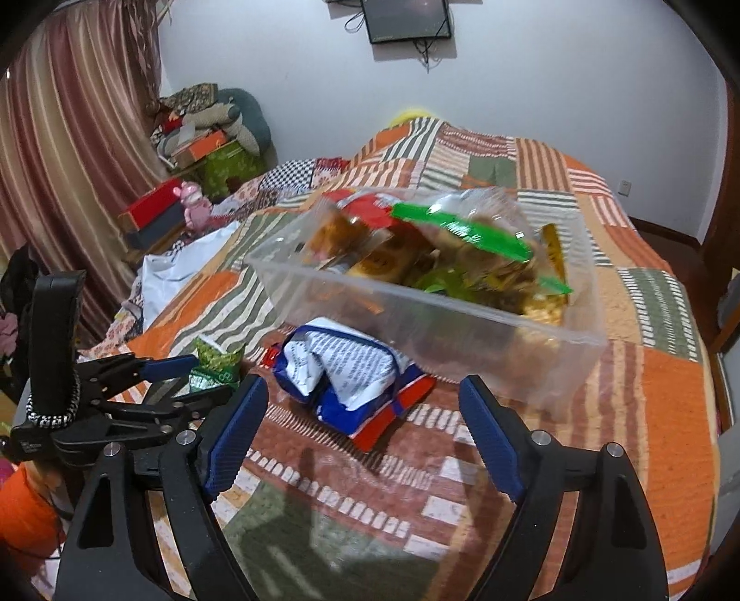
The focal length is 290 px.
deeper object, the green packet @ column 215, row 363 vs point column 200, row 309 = point column 200, row 309
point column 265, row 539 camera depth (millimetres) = 109
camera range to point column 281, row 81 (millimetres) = 1200
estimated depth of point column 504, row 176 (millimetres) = 492
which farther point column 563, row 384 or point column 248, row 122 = point column 248, row 122
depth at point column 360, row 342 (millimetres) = 157
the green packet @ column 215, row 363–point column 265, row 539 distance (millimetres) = 131
